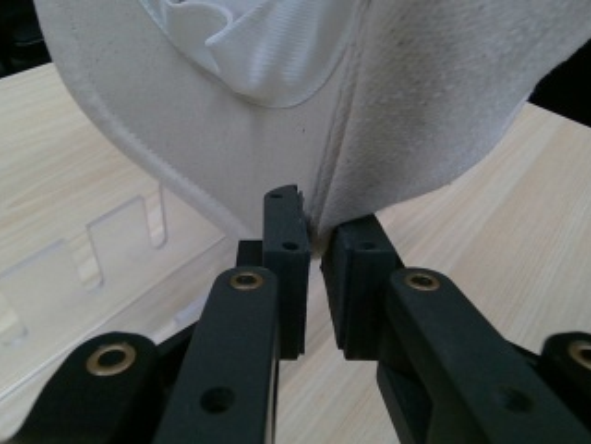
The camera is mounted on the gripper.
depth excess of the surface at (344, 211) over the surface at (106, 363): 37 mm
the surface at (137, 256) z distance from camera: 206 mm
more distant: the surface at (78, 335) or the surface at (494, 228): the surface at (494, 228)
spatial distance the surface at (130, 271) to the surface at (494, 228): 242 mm
